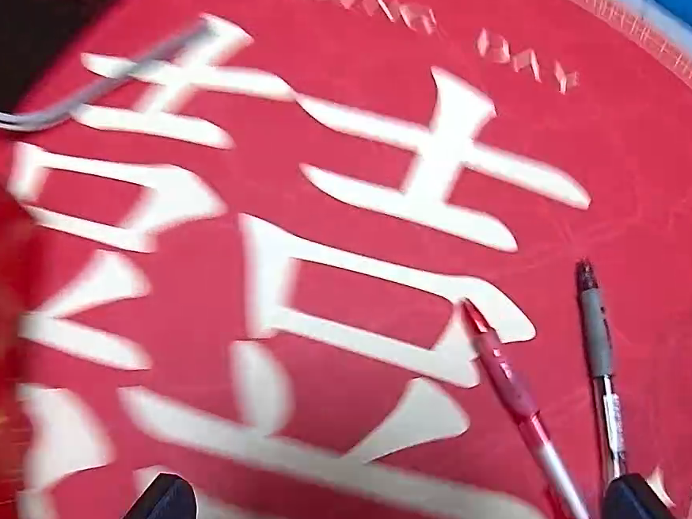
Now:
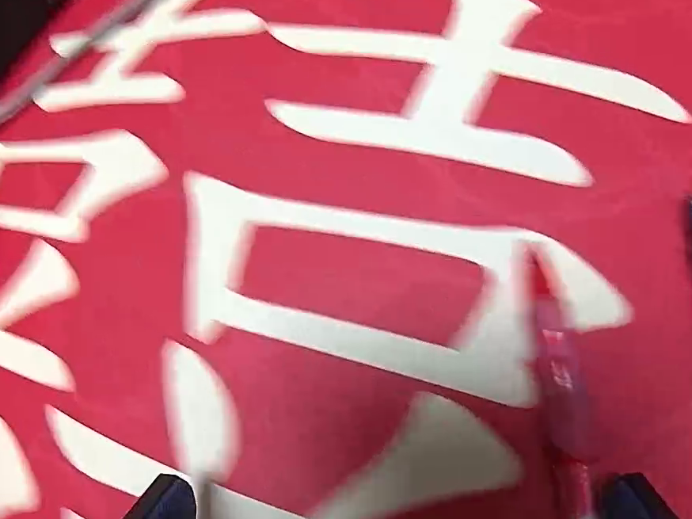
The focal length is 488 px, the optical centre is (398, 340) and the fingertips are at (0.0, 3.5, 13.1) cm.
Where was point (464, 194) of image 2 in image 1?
[440, 252]
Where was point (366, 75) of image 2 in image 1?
[375, 155]
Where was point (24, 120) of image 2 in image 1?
[64, 131]
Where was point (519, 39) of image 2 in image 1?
[481, 135]
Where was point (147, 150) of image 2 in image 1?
[203, 186]
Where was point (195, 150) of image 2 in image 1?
[245, 194]
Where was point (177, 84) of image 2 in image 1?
[224, 133]
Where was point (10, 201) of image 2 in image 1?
[62, 207]
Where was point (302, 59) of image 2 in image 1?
[327, 132]
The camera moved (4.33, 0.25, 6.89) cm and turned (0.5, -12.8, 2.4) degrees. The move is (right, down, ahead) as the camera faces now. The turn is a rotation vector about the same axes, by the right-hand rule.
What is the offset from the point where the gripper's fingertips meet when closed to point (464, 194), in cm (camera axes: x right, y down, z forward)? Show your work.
Match in image 1: (440, 252)
Lens distortion: small
With the camera's turn undone = (440, 252) rotated by (-0.5, 12.8, -2.4) degrees = (550, 248)
Disparity in x = 550 - 464 = 86 px
Pixels from centre = 550 - 398 = 152 px
Depth = (focal length * move right - pixels from centre * move ahead) / disparity = (488 * 4.33 - 152 * 6.89) / 86 = (2113.04 - 1047.28) / 86 = 1065.76 / 86 = 12.4 cm
Right of the camera = (x - centre x) * depth / focal length = (464 - 398) * 12.4 / 488 = 1.7 cm
Down from the camera = (y - centre y) * depth / focal length = (194 - 340) * 12.4 / 488 = -3.7 cm
Offset = (right, down, depth) - fingertips = (1.7, -3.7, 12.4) - (0.0, 3.5, 13.1) = (1.7, -7.2, -0.7) cm
Between the fingers? no
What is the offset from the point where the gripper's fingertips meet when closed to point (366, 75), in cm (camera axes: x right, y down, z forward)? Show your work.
Match in image 1: (375, 155)
Lens distortion: noticeable, but triangulation still works here
With the camera's turn undone = (375, 155) rotated by (-0.5, 12.8, -2.4) degrees = (477, 156)
Disparity in x = 477 - 366 = 111 px
Pixels from centre = 477 - 398 = 79 px
Depth = (focal length * move right - pixels from centre * move ahead) / disparity = (488 * 4.33 - 79 * 6.89) / 111 = (2113.04 - 544.31) / 111 = 1568.73 / 111 = 14.1 cm
Right of the camera ~ -1.0 cm
Down from the camera ~ -8.5 cm
Offset = (right, down, depth) - fingertips = (-1.0, -8.5, 14.1) - (0.0, 3.5, 13.1) = (-1.0, -12.0, 1.0) cm
Between the fingers? no
